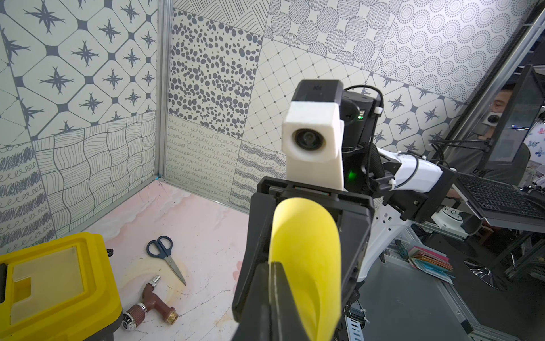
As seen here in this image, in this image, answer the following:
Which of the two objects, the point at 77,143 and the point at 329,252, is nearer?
the point at 329,252

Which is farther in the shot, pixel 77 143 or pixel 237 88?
pixel 237 88

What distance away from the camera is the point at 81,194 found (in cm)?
55.4

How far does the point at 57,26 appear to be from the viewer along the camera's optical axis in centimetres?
39.6

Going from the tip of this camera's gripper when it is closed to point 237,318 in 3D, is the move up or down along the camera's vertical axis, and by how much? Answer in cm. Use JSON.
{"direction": "down", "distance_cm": 3.2}

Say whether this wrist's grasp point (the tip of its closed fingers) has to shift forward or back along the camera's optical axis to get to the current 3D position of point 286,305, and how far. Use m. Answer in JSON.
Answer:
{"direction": "back", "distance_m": 0.027}

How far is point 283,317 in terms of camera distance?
64 millimetres

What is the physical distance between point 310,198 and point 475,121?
29.65 inches

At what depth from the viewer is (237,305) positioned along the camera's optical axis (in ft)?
0.37

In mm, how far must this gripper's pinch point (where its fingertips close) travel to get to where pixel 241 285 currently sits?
35

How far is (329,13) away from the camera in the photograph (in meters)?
0.56

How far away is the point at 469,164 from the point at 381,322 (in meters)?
0.55

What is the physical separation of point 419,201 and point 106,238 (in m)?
0.81

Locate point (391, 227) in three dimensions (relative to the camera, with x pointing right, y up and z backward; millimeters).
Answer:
(281, -132, -438)

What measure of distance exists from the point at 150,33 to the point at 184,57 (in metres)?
0.11

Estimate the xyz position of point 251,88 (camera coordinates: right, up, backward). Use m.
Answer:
(-0.061, 0.260, -0.685)

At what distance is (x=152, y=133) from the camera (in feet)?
2.57

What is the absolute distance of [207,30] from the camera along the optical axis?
64.6 cm

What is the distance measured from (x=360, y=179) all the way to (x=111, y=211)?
752mm

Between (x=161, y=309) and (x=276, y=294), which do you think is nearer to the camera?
(x=276, y=294)

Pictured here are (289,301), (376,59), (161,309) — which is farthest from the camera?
(376,59)

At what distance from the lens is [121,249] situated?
537 mm

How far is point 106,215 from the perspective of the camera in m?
0.61

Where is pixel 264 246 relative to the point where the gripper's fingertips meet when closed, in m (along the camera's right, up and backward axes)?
(-0.003, -0.004, -0.043)

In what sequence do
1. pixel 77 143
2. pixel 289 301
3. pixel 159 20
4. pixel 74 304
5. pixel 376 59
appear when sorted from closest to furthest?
pixel 289 301
pixel 74 304
pixel 77 143
pixel 376 59
pixel 159 20

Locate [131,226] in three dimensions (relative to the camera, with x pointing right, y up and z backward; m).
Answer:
(-0.434, -0.178, -0.607)

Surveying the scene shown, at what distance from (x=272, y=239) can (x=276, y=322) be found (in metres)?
0.04
